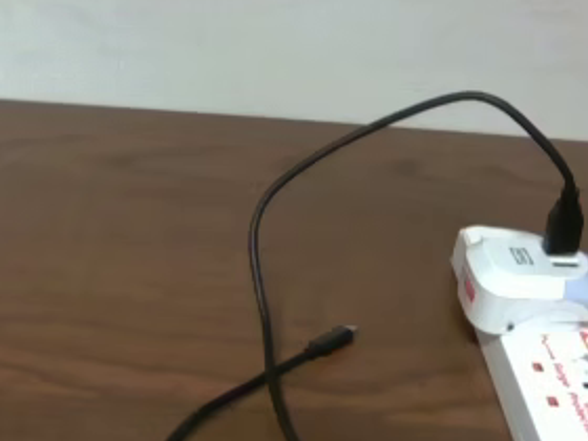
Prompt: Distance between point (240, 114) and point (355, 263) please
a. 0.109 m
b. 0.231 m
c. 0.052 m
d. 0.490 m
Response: b

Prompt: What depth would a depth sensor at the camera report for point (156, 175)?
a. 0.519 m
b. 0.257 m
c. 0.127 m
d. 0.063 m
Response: a

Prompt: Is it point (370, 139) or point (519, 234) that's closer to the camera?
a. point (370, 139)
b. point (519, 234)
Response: b

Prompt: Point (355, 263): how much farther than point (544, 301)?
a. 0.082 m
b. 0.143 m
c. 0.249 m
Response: a

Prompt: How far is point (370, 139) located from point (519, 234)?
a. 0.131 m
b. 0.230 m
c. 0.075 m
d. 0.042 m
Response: b

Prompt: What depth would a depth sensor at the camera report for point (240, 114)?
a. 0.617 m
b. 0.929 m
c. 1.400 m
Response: a

